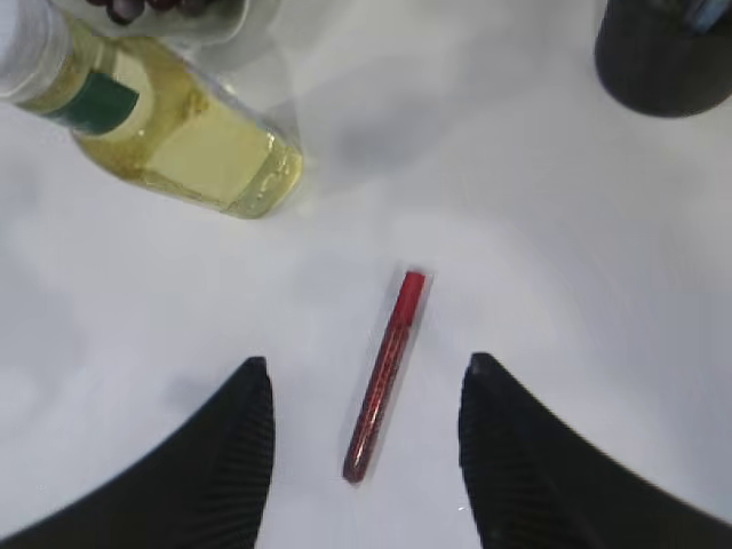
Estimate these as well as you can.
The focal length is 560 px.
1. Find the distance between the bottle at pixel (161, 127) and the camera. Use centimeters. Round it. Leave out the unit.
25
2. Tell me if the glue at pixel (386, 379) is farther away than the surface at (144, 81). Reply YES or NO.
YES
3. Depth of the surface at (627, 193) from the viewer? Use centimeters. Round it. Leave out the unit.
31
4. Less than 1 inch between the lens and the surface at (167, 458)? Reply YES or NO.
NO
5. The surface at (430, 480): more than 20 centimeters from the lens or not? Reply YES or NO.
YES
